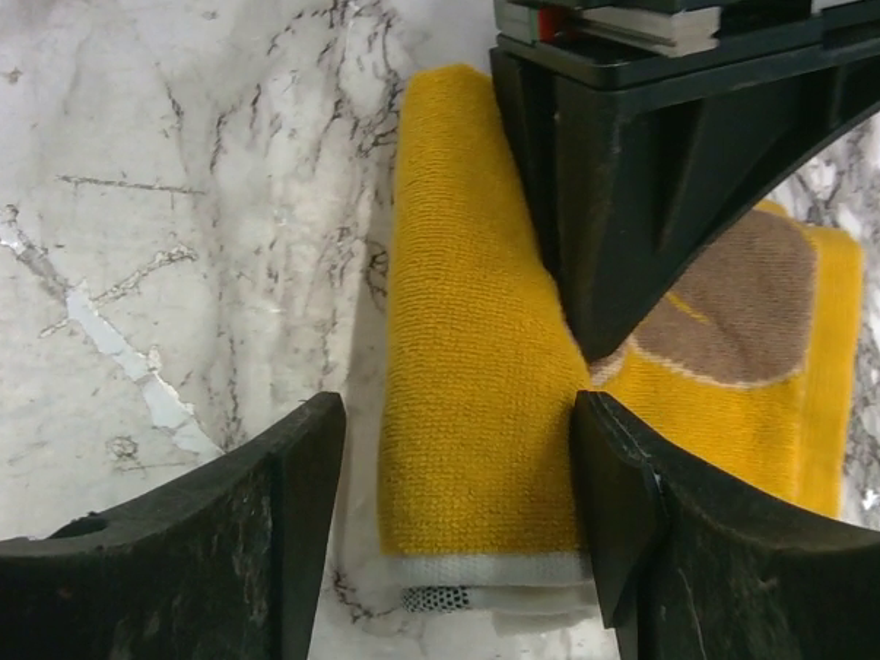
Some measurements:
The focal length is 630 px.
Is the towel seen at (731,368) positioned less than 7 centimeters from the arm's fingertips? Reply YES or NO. NO.
